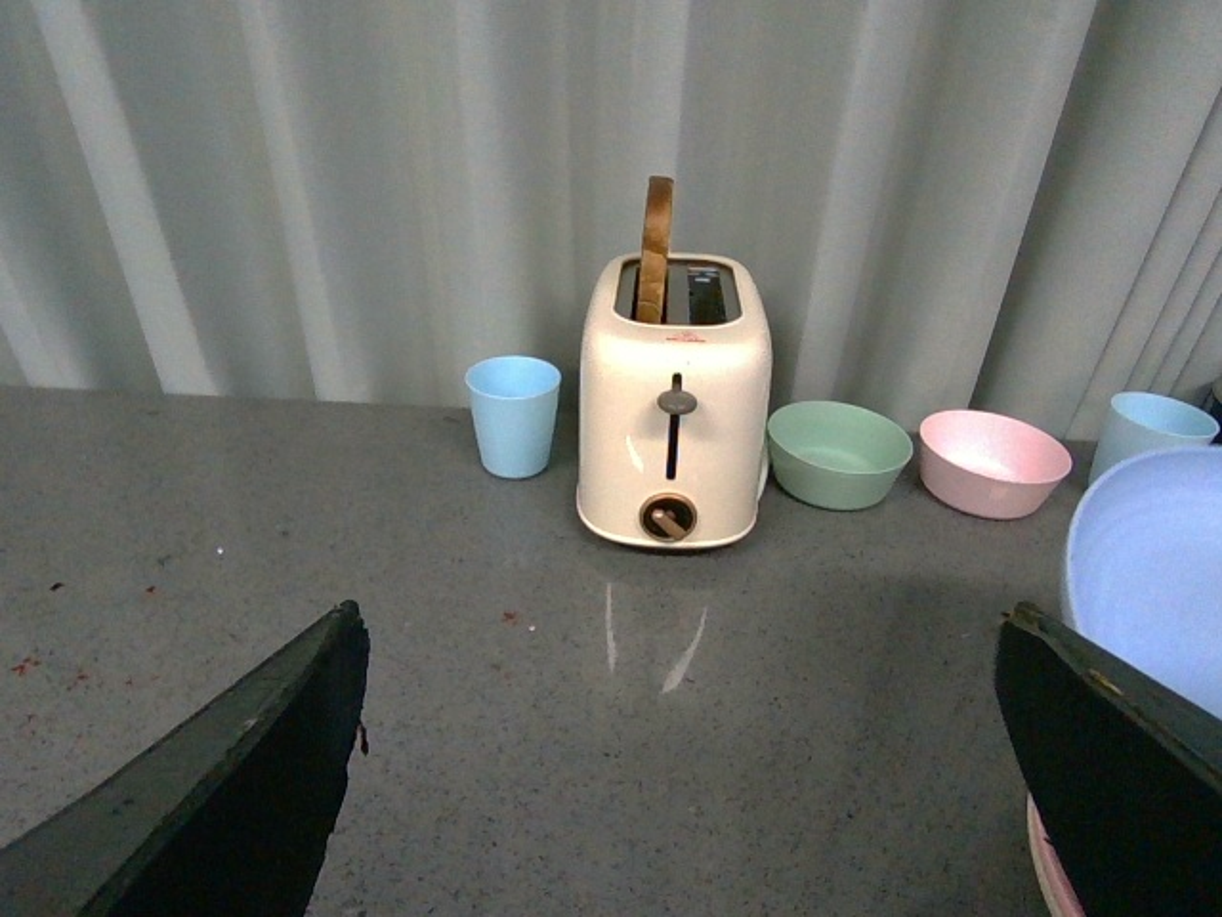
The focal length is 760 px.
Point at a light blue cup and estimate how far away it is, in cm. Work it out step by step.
Pixel: (510, 449)
Edge pixels: (513, 356), (513, 478)
Apparent size = 478 − 356 = 122 px
Real size ≈ 10.8 cm
Depth = focal length × real size / apparent size = 760 × 10.8 / 122 = 67.3 cm
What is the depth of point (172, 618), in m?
0.493
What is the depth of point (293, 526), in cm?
58.2
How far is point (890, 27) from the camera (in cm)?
54.9
